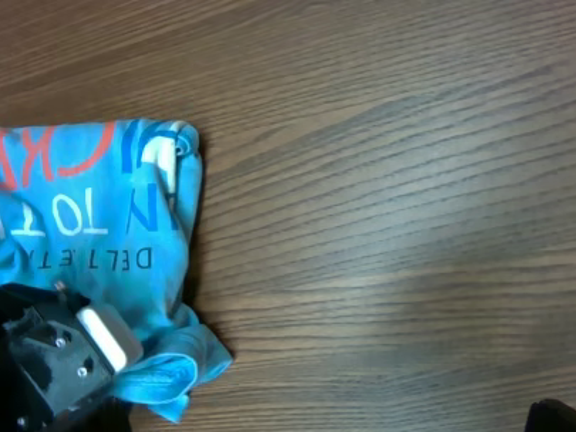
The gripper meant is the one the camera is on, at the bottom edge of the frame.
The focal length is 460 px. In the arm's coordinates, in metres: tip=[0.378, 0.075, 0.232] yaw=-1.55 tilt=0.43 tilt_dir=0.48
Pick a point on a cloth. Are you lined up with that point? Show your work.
Cloth: pixel (78, 192)
Spot straight below the gripper: (394, 286)
Gap right in the image ~ -0.228 m
Gap up in the image ~ 0.068 m
Image right, in the arm's axes = (cos(yaw), sin(yaw)) = (cos(-1.55), sin(-1.55)) = (0.021, -1.000)
Image up, in the arm's axes = (-sin(yaw), cos(yaw)) = (1.000, 0.021)
Move = gap right * image right + gap up * image up = -0.228 * (0.021, -1.000) + 0.068 * (1.000, 0.021) = (0.063, 0.229) m
Target = tip + move = (0.378, 0.075) + (0.063, 0.229) = (0.441, 0.304) m
Length of the move = sqrt(0.063**2 + 0.229**2) = 0.238 m
Lined up (within 0.02 m)? 0.238 >= 0.02, so no
